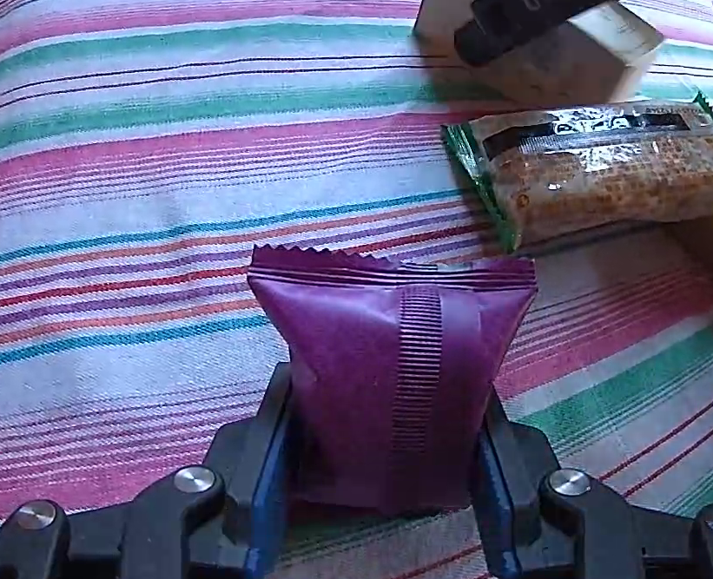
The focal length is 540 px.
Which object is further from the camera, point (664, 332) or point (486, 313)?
point (664, 332)

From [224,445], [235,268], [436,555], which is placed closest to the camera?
[224,445]

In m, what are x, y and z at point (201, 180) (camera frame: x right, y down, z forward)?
(-0.048, -0.033, 0.156)

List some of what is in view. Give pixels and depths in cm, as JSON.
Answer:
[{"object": "green-edged cracker pack", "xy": [617, 171], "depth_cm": 15.3}, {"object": "purple snack packet", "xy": [392, 371], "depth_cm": 9.2}, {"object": "striped tablecloth", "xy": [114, 171], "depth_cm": 15.2}]

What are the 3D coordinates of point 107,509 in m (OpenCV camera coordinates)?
(-0.041, 0.037, 0.076)

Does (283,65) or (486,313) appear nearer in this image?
(486,313)

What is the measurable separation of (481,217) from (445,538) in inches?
4.00

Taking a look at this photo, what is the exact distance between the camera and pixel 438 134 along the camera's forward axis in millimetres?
189

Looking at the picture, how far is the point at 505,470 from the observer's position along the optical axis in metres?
0.08

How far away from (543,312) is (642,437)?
0.163 feet

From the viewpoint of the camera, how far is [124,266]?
13.5 centimetres

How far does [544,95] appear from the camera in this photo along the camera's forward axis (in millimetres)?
202

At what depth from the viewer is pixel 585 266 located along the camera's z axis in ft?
0.55

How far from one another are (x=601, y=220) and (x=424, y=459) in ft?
0.33

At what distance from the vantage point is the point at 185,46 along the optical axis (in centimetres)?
18.9

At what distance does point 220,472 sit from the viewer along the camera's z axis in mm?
81

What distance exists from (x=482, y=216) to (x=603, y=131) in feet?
0.17

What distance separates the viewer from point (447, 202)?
0.17 meters
